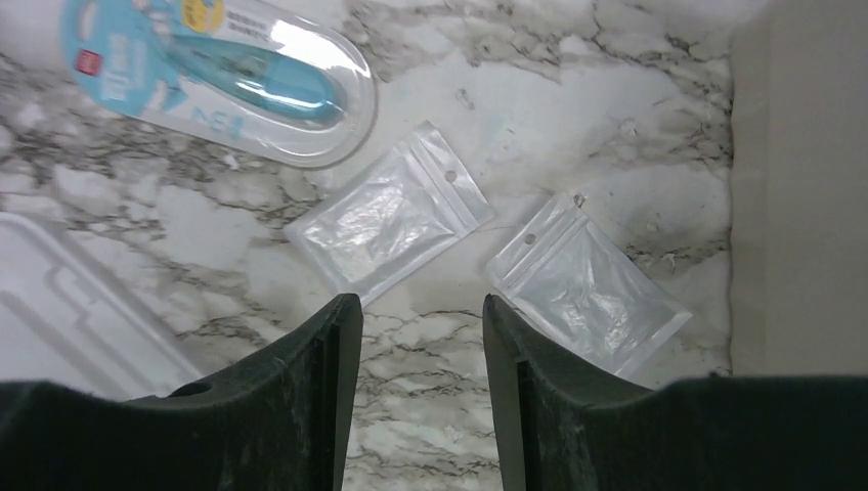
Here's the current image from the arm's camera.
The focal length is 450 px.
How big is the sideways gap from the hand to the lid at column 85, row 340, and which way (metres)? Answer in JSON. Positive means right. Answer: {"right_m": -0.184}
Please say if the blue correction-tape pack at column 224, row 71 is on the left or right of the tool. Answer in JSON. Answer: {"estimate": "left"}
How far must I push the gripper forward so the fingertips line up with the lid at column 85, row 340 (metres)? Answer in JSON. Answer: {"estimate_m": 0.033}
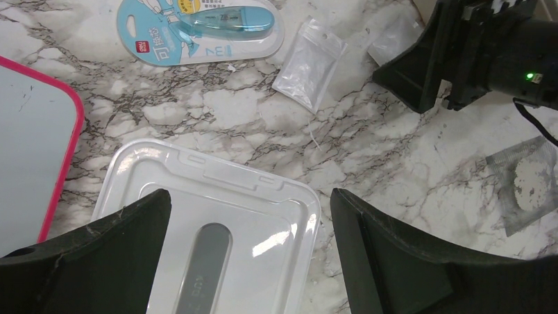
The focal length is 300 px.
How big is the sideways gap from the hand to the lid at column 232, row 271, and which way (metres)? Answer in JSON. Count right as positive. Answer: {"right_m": -0.026}
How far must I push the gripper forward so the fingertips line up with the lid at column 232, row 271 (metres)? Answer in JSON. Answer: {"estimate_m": 0.021}
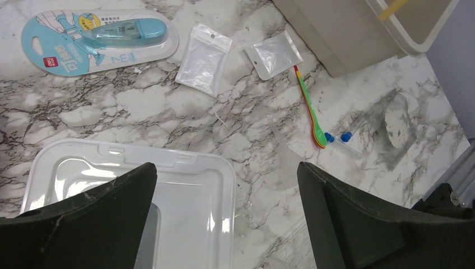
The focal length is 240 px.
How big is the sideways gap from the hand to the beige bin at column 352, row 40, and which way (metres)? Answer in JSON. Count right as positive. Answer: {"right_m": 0.175}
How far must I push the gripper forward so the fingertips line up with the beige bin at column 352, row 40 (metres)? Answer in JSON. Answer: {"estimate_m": 0.254}
